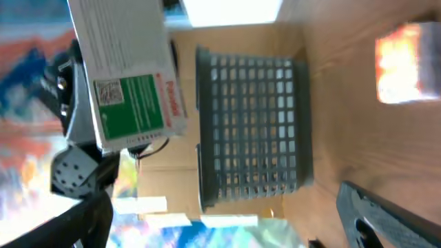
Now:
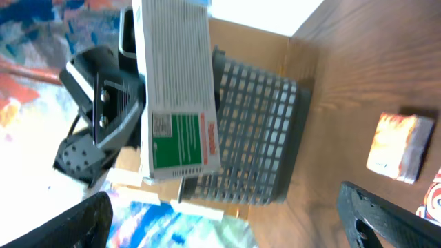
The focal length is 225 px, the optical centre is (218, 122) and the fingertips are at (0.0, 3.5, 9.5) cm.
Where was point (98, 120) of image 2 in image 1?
[60, 111]
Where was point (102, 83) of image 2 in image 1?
[57, 72]
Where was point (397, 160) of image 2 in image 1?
[413, 80]
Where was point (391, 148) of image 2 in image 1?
[401, 69]
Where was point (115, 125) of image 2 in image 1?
[72, 106]
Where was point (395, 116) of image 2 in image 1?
[393, 33]
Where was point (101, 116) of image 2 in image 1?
[62, 105]
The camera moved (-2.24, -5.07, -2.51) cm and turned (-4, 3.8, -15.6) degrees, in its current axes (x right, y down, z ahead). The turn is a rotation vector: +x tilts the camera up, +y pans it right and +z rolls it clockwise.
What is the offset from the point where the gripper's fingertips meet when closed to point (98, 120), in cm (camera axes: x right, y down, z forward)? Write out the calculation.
Same point in image 1: (60, 111)
Lens distortion: small
With the camera's turn undone = (60, 111) rotated by (4, -3.8, 15.6) degrees = (46, 47)
Parallax in y = 47 - 120 = -73 px
Pixels from centre = 47 - 122 = -75 px
Depth = (focal length * move down - pixels from centre * move ahead) / parallax = (225 * (-5.07) - (-75) * (-2.51)) / (-73) = (-1140.75 - 188.25) / (-73) = -1329 / (-73) = 18.2 cm
Right of the camera = (x - centre x) * depth / focal length = (98 - 218) * 18.2 / 225 = -9.7 cm
Down from the camera = (y - centre y) * depth / focal length = (120 - 122) * 18.2 / 225 = -0.2 cm
From the fingertips = (right, down, depth) - fingertips = (-9.7, -0.2, 18.2) - (0.0, 3.5, 9.5) = (-9.7, -3.7, 8.7) cm
If I closed now, would that point be between the fingertips? no
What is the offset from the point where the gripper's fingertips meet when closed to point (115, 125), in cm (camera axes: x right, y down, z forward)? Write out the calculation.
Same point in image 1: (72, 106)
Lens distortion: small
With the camera's turn undone = (72, 106) rotated by (4, -3.8, 15.6) degrees = (60, 46)
Parallax in y = 46 - 125 = -79 px
Pixels from centre = 46 - 122 = -76 px
Depth = (focal length * move down - pixels from centre * move ahead) / parallax = (225 * (-5.07) - (-76) * (-2.51)) / (-79) = (-1140.75 - 190.76) / (-79) = -1331.51 / (-79) = 16.9 cm
Right of the camera = (x - centre x) * depth / focal length = (115 - 218) * 16.9 / 225 = -7.7 cm
Down from the camera = (y - centre y) * depth / focal length = (125 - 122) * 16.9 / 225 = 0.2 cm
From the fingertips = (right, down, depth) - fingertips = (-7.7, 0.2, 16.9) - (0.0, 3.5, 9.5) = (-7.7, -3.3, 7.4) cm
If I closed now, would that point be between the fingertips? no
